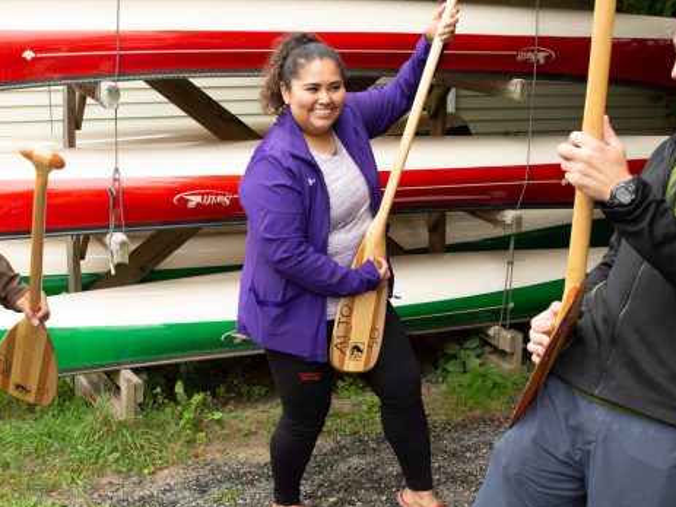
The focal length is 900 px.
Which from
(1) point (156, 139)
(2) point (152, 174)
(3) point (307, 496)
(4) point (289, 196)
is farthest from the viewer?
(1) point (156, 139)

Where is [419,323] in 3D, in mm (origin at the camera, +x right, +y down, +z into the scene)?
(448, 392, 5017)

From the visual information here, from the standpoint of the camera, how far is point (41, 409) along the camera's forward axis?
4.35 meters

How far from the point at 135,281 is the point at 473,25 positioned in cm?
240

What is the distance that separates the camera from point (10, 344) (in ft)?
9.80

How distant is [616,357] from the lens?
2.12 meters

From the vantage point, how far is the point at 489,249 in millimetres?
6346

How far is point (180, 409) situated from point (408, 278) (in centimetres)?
152

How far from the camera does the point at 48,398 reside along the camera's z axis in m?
3.06

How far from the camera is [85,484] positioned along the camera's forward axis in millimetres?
3745

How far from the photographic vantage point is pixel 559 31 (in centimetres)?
552

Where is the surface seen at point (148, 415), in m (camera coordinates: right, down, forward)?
(-0.95, 0.81, 4.37)

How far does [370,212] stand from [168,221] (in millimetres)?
1485

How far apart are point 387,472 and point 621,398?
205cm

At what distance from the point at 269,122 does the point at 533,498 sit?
4.95 m

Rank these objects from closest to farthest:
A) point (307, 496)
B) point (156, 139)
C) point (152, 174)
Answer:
point (307, 496) → point (152, 174) → point (156, 139)

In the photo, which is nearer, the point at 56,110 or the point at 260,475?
the point at 260,475

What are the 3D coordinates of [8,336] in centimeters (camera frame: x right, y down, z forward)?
(-112, 28, 296)

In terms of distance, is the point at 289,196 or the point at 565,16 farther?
the point at 565,16

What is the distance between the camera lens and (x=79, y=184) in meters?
4.30

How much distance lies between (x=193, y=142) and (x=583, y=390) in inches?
141

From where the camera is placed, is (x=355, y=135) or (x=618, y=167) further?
(x=355, y=135)

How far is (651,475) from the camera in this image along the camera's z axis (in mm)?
2052
